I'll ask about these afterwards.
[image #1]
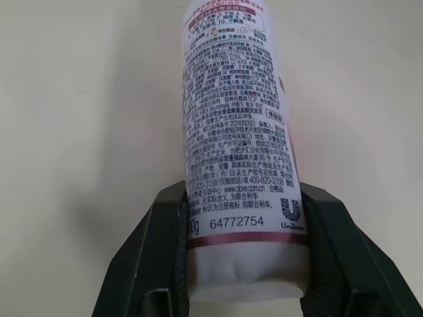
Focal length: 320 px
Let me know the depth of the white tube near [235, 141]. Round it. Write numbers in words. Eight centimetres
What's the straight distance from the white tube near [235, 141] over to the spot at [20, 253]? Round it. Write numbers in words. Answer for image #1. Eight centimetres
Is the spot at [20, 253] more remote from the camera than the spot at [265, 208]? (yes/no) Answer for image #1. Yes
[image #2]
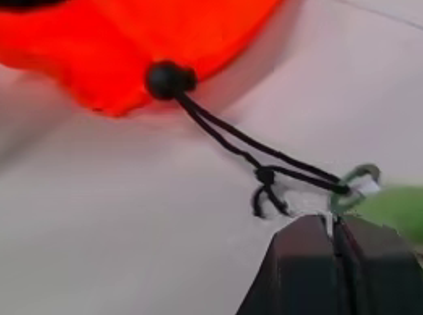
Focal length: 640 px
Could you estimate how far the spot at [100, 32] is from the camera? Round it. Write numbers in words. Twenty-nine centimetres
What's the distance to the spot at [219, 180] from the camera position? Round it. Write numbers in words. Twenty-five centimetres
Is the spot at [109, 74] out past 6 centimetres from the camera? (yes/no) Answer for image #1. Yes
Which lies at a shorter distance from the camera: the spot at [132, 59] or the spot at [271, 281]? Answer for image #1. The spot at [271, 281]
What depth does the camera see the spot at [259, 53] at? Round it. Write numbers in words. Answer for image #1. Nine centimetres
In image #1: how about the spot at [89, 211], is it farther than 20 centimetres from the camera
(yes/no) No
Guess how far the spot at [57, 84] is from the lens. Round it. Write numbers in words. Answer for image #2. Thirty-two centimetres
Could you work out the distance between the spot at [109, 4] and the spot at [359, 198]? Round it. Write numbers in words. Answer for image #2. Fifteen centimetres
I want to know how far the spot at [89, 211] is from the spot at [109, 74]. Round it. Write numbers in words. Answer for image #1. Six centimetres
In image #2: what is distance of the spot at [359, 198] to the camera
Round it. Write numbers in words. Twenty-two centimetres
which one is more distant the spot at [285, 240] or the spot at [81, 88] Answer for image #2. The spot at [81, 88]
